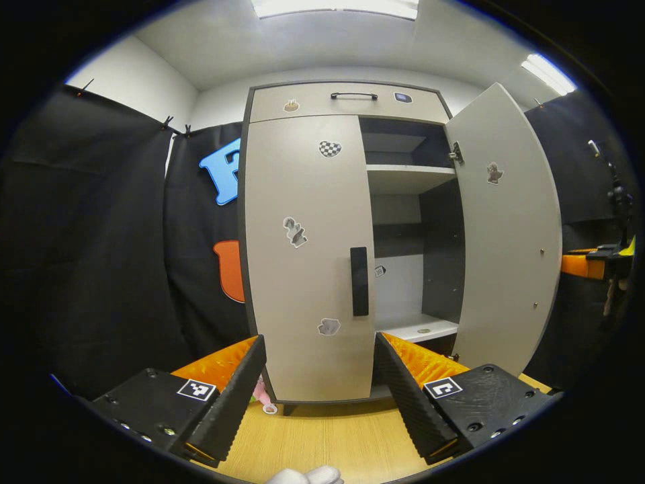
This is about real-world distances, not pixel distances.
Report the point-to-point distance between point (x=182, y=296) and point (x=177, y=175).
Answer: ~64 centimetres
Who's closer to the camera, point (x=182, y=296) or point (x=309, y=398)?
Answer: Point (x=309, y=398)
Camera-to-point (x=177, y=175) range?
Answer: ~79 centimetres
